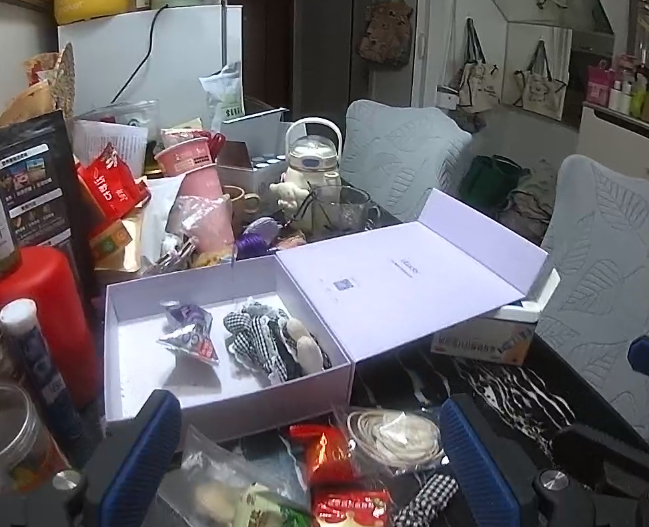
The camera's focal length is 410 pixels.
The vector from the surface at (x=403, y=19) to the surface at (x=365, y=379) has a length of 223.4 centimetres.
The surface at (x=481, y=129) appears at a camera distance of 222.8 centimetres.
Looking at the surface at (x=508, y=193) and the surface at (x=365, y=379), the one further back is the surface at (x=508, y=193).
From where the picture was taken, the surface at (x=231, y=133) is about 70.2 centimetres away.
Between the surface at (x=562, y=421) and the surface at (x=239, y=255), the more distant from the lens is the surface at (x=239, y=255).
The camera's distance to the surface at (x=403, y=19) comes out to 200.9 centimetres.
